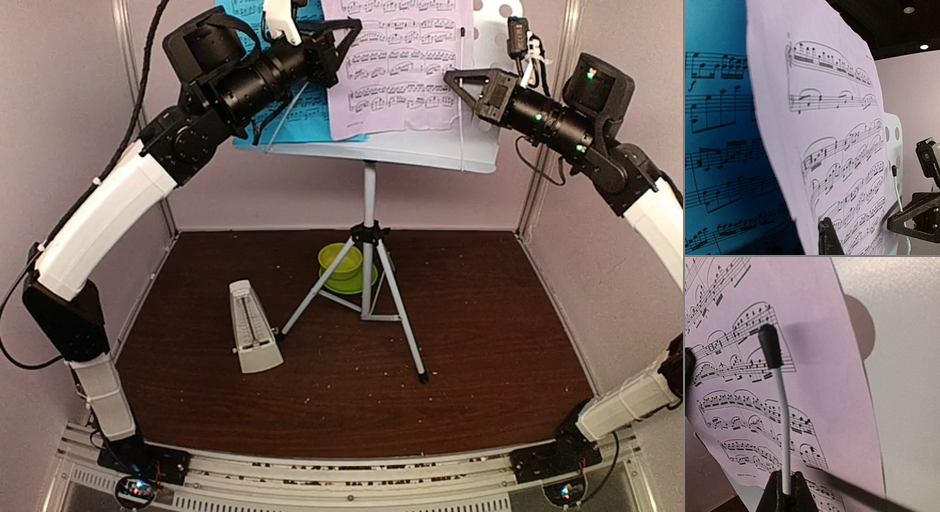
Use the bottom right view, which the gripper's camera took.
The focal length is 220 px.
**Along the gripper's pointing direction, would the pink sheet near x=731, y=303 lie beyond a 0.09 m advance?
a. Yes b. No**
b.

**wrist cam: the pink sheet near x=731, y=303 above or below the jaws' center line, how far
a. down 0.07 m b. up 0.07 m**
b.

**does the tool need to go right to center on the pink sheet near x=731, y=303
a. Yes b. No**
b.

